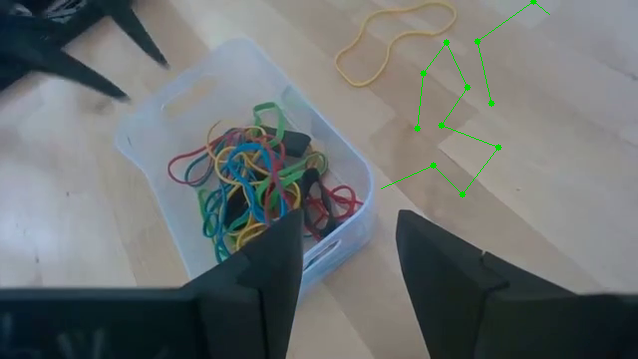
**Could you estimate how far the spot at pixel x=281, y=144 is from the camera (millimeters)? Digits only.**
275

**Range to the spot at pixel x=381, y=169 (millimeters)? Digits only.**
273

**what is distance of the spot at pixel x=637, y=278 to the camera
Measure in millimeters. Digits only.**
195

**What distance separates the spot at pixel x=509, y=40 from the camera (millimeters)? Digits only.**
294

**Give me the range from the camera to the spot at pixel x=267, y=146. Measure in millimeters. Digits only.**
268

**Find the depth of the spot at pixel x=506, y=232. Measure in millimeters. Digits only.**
225

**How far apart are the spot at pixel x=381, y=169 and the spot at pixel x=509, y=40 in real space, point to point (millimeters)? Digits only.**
172

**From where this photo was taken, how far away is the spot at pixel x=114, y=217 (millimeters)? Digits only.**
331

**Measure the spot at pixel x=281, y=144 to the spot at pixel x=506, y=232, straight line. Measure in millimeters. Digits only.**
184

